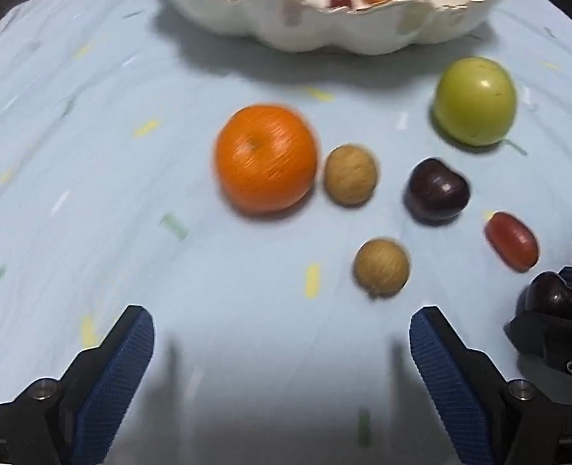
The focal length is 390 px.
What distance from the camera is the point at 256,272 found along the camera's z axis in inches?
6.44

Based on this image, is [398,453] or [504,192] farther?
[504,192]

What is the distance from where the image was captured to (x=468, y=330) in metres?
0.149

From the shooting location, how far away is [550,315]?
0.131 m

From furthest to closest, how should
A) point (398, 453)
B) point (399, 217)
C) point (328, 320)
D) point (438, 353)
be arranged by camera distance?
1. point (399, 217)
2. point (328, 320)
3. point (398, 453)
4. point (438, 353)

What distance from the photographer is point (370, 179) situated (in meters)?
0.169

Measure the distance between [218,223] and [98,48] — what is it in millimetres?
183

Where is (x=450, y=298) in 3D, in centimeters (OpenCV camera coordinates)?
(7.1, 2.9, 15.6)

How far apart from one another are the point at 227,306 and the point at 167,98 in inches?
5.15

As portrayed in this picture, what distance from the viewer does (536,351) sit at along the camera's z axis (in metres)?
0.135

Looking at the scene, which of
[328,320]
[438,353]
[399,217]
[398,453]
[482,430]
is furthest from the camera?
[399,217]

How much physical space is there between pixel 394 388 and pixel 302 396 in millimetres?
35

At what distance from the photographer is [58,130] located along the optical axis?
0.665 feet

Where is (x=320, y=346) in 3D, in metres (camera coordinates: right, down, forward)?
(0.014, 0.045, 0.149)

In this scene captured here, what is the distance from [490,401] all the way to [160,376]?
11.9 cm

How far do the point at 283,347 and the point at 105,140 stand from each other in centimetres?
14.6

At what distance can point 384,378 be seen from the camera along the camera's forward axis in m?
0.142

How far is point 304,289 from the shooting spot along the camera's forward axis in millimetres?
160

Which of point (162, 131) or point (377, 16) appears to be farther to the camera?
point (162, 131)

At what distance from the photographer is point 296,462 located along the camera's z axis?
0.127m

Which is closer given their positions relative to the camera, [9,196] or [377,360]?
[377,360]

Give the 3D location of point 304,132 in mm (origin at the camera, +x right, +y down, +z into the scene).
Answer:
(8, -42, 162)

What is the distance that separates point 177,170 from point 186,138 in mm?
21
